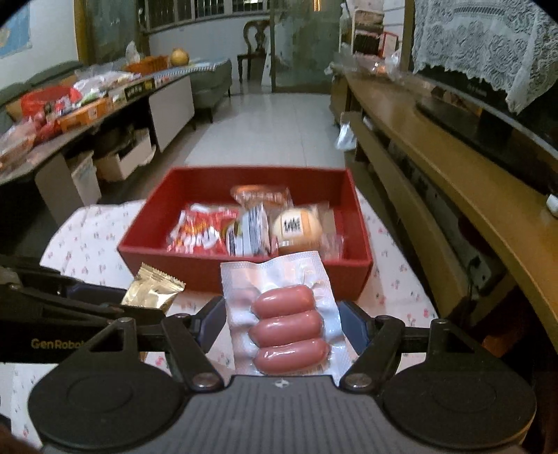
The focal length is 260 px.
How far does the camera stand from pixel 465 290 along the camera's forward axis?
0.24 m

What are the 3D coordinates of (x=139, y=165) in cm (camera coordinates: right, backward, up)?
(-57.3, -90.7, 31.2)

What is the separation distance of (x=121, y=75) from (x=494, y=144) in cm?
152.0

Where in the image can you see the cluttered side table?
(87,105)

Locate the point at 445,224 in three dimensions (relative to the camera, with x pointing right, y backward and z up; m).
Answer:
(0.254, -0.346, 0.028)

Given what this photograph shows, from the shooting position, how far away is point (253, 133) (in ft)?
4.76

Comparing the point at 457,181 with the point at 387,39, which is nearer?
the point at 457,181

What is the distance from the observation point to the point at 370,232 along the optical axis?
0.39m

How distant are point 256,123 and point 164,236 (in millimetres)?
1434

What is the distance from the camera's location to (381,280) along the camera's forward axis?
0.32 metres

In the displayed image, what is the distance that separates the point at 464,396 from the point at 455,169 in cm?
36.0

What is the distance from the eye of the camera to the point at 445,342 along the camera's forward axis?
0.07 meters

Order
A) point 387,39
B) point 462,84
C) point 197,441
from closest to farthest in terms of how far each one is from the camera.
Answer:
point 197,441 → point 462,84 → point 387,39

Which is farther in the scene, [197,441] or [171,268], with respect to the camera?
[171,268]

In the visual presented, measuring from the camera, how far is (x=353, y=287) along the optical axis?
0.28 metres

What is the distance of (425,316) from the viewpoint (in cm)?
27.7

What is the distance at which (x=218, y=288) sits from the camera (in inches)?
11.65

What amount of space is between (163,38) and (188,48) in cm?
47.9
